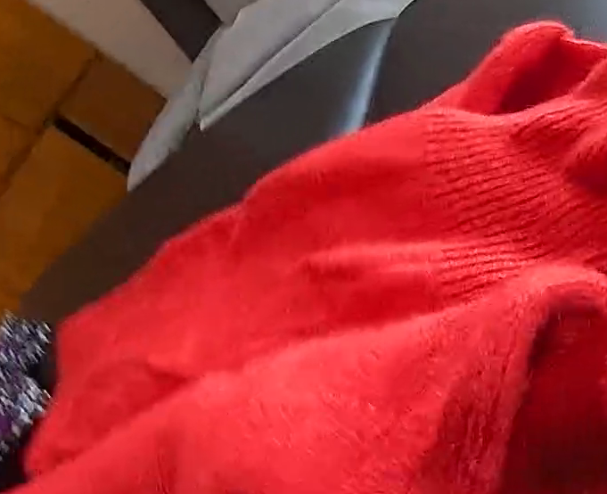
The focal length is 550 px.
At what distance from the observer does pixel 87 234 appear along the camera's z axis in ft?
2.552

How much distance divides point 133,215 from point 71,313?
0.132m

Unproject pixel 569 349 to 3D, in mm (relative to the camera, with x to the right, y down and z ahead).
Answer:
(51, 18, 96)

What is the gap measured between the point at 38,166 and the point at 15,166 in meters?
0.060

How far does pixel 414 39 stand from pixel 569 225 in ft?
0.875

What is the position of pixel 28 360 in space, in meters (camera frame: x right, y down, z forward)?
(-0.320, 0.113, 0.569)

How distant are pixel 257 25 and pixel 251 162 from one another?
1.721 feet

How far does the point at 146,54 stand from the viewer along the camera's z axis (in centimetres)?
153.1

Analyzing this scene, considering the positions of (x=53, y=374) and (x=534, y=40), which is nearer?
(x=534, y=40)

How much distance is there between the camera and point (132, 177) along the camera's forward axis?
33.89 inches

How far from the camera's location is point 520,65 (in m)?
0.183

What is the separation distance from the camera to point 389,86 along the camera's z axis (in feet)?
1.103

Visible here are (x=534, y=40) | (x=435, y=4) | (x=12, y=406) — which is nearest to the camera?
(x=534, y=40)

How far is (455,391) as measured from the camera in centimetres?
9.5

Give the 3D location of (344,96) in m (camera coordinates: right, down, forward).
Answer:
(0.027, -0.107, 0.376)

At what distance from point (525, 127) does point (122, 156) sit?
4.541ft

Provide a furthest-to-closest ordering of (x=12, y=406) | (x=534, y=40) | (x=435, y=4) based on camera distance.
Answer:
(x=12, y=406) → (x=435, y=4) → (x=534, y=40)

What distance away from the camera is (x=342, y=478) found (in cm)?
10.0

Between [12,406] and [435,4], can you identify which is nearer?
[435,4]

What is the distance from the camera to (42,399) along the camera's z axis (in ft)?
1.570

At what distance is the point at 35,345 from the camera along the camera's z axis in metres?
0.598

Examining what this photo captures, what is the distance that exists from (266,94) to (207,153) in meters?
0.080
